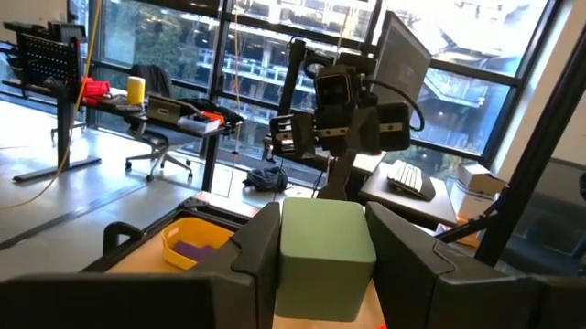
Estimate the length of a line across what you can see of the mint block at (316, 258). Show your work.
True size ≈ 2.8 cm
Opposite edges: (279, 256), (374, 263)
Size in the image = √((374 − 279)² + (263 − 256)²) = 95 px
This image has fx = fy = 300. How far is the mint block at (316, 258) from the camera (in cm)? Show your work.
Depth = focal length × true size / size in the image = 300 × 2.8 / 95 = 8.8 cm
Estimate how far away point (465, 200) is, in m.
3.14
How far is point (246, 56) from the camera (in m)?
3.49
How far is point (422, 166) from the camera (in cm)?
350.9
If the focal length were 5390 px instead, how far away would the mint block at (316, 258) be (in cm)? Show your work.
Depth = focal length × true size / size in the image = 5390 × 2.8 / 95 = 158.9 cm
